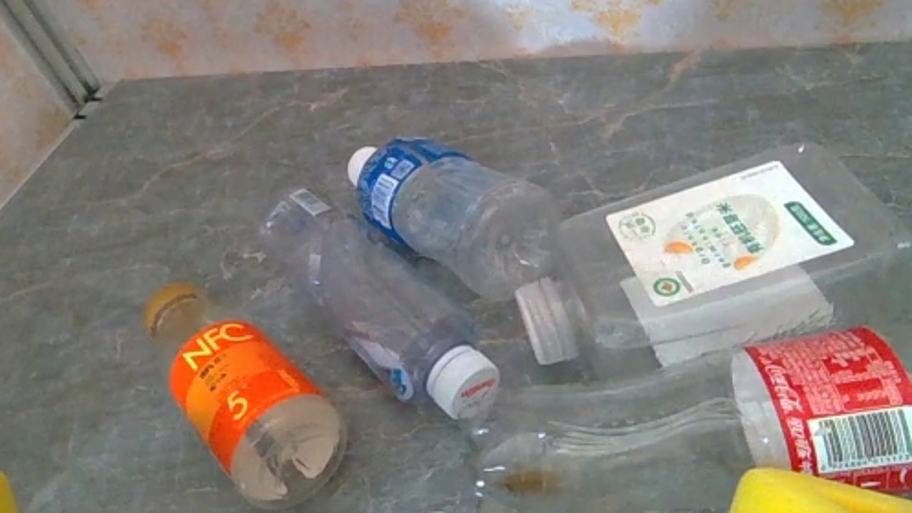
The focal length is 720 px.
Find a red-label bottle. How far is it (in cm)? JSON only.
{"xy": [830, 414], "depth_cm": 25.0}
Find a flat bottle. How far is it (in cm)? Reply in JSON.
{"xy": [711, 250], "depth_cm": 32.2}
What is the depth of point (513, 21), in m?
0.55
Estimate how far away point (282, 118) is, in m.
0.60
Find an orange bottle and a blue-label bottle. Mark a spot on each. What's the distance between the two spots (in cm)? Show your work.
Orange bottle: pixel (237, 394), depth ≈ 33.4 cm
Blue-label bottle: pixel (445, 193), depth ≈ 37.7 cm
Difference across the image ≈ 14.0 cm
Depth difference = 37.7 − 33.4 = 4.3 cm
Distance = √(difference across the image² + depth difference²) = √(14.0² + 4.3²) = 14.6 cm
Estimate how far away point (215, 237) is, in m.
0.52
